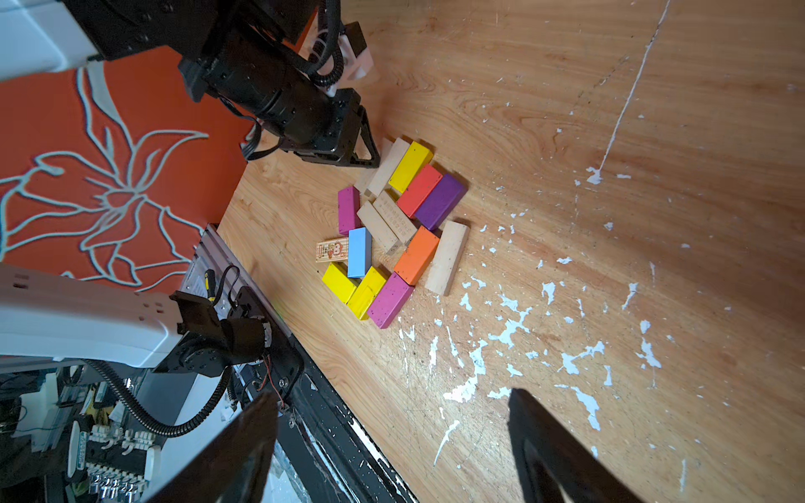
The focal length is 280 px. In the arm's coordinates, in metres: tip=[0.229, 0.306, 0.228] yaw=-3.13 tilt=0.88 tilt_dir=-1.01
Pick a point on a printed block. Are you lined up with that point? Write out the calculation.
Printed block: pixel (332, 250)
Going straight down, the gripper lands at: (512, 353)
Offset right in the picture ≈ -0.224 m
Offset up in the picture ≈ 0.117 m
Picture right, in the arm's axes = (cos(yaw), sin(yaw)) = (cos(-3.13), sin(-3.13)) = (-1.000, -0.012)
Picture up, in the arm's axes = (-sin(yaw), cos(yaw)) = (0.012, -1.000)
Move = offset right · picture right + offset up · picture up = -0.224 · (-1.000, -0.012) + 0.117 · (0.012, -1.000) = (0.225, -0.114) m
Target = tip + move = (0.229, 0.306) + (0.225, -0.114) = (0.454, 0.192) m
Length of the move = √(0.225² + (-0.114)²) = 0.252 m
Lined up (within 0.02 m)? 0.252 ≥ 0.02, so no
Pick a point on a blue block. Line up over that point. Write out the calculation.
Blue block: pixel (359, 252)
Going straight down, the gripper lands at: (512, 353)
Offset right in the picture ≈ -0.174 m
Offset up in the picture ≈ 0.108 m
Picture right, in the arm's axes = (cos(yaw), sin(yaw)) = (cos(-3.13), sin(-3.13)) = (-1.000, -0.012)
Picture up, in the arm's axes = (-sin(yaw), cos(yaw)) = (0.012, -1.000)
Move = offset right · picture right + offset up · picture up = -0.174 · (-1.000, -0.012) + 0.108 · (0.012, -1.000) = (0.175, -0.106) m
Target = tip + move = (0.229, 0.306) + (0.175, -0.106) = (0.404, 0.200) m
Length of the move = √(0.175² + (-0.106)²) = 0.205 m
Lined up already (within 0.02 m)? 0.205 ≥ 0.02, so no
